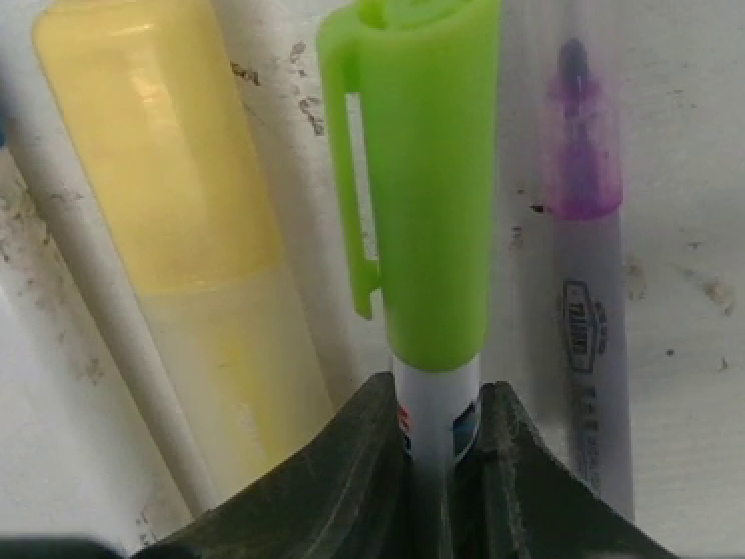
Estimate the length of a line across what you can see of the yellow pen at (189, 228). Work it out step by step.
Actual size ≈ 2.3 cm
Edges: (121, 256), (271, 196)
Size in pixels = √((271 - 121)² + (256 - 196)²) = 162 px
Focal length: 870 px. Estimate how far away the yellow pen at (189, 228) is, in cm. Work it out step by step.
Distance from the camera = focal length · actual size / size in pixels = 870 · 2.3 / 162 = 12.4 cm
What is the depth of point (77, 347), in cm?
14.0
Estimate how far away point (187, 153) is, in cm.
11.6
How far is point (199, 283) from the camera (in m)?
0.128
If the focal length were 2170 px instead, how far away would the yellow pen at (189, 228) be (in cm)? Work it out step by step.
Distance from the camera = focal length · actual size / size in pixels = 2170 · 2.3 / 162 = 30.8 cm
